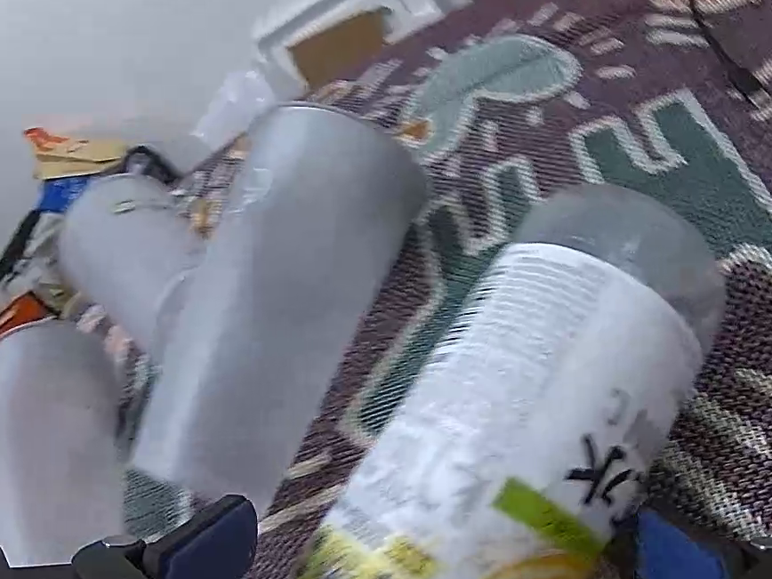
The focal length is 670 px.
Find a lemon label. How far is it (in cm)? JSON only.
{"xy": [510, 462], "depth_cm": 12.9}
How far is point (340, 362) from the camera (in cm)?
25.3
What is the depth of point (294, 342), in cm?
23.5
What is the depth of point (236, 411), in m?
0.220
